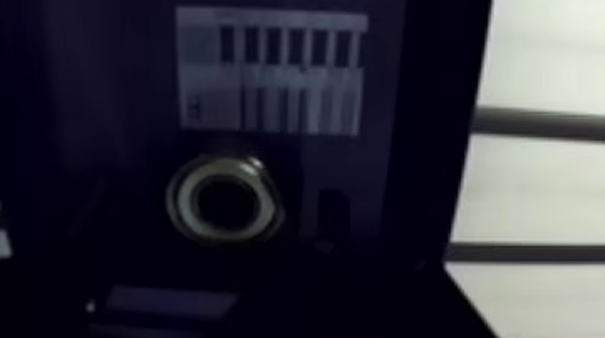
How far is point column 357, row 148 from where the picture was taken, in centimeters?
18.2 cm
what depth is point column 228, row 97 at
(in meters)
0.175 m
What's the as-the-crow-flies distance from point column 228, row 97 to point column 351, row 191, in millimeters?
46 mm
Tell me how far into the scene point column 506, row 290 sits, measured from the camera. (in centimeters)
22.0 cm
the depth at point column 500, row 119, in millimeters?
190 mm
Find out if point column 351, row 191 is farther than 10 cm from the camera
yes
